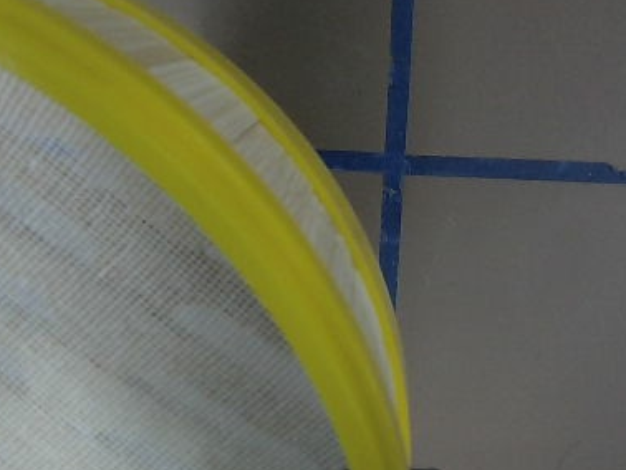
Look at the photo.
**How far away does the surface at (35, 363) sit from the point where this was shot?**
15.8 centimetres

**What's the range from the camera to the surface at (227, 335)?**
14.8 centimetres

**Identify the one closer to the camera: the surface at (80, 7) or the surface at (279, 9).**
the surface at (80, 7)

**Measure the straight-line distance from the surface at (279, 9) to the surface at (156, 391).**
24.8 centimetres

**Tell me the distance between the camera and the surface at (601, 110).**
36.1 centimetres

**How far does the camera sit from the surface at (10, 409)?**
16.2 centimetres

